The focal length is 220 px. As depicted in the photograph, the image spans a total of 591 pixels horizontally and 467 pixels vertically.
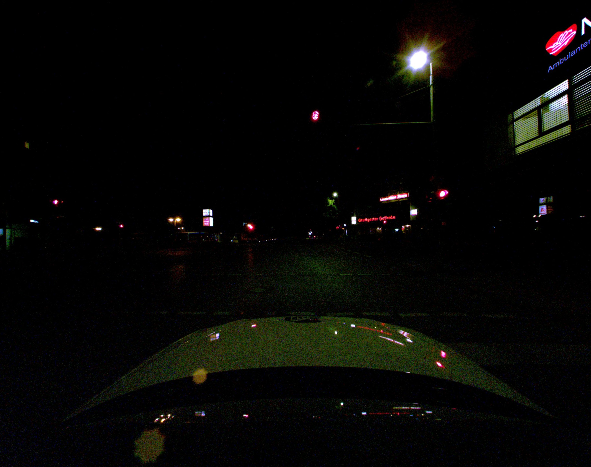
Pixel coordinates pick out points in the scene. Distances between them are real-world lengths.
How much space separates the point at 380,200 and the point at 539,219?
23.4m

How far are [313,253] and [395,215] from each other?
897 inches

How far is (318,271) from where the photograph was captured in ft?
29.7

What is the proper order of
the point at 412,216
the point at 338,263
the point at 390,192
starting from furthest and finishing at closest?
1. the point at 390,192
2. the point at 412,216
3. the point at 338,263

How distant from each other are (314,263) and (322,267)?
1541 millimetres

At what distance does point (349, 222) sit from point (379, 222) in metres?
13.4

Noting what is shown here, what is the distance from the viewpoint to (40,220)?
978 inches

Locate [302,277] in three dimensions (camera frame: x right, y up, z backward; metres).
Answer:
(0.11, -1.57, -7.81)

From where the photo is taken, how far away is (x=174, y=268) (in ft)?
36.1

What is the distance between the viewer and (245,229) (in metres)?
43.2

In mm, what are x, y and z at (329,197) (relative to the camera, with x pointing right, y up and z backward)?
(5037, 5805, -37910)

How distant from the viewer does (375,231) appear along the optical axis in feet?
132

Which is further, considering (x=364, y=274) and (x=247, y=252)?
(x=247, y=252)

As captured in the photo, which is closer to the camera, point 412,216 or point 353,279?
point 353,279

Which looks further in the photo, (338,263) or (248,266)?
(338,263)

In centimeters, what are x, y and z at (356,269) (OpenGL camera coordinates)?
(243, -157, -941)

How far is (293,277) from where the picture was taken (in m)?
7.65

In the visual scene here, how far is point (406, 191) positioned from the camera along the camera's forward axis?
110 feet

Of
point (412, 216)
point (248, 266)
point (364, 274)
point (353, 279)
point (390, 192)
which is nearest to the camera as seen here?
point (353, 279)

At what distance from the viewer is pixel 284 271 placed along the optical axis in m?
9.10

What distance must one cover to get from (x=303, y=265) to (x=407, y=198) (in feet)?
94.0

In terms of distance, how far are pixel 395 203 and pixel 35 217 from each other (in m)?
50.7

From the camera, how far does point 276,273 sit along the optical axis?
856 centimetres
